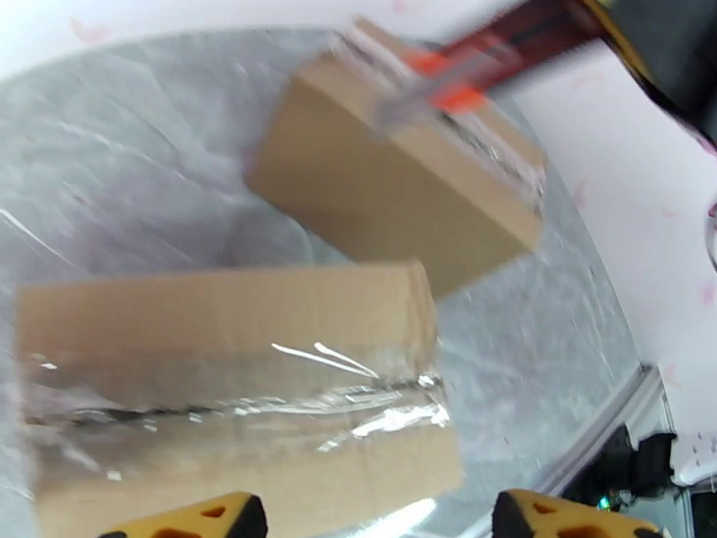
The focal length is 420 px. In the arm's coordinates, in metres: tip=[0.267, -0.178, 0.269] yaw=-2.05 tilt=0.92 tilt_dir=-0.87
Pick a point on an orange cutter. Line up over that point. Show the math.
Orange cutter: pixel (446, 86)
Going straight down, the gripper lands at: (285, 479)
Gap right in the image ≈ 0.024 m
Gap up in the image ≈ 0.150 m
Image right, in the arm's axes = (cos(yaw), sin(yaw)) = (cos(-2.05), sin(-2.05)) = (-0.461, -0.887)
Image up, in the arm's axes = (-sin(yaw), cos(yaw)) = (0.887, -0.461)
Move = gap right * image right + gap up * image up = 0.024 * (-0.461, -0.887) + 0.150 * (0.887, -0.461) = (0.122, -0.090) m
Target = tip + move = (0.267, -0.178) + (0.122, -0.090) = (0.389, -0.268) m
Length of the move = sqrt(0.122^2 + (-0.090)^2) = 0.152 m
Lined up before moving (within 0.02 m)? 0.152 >= 0.02, so no
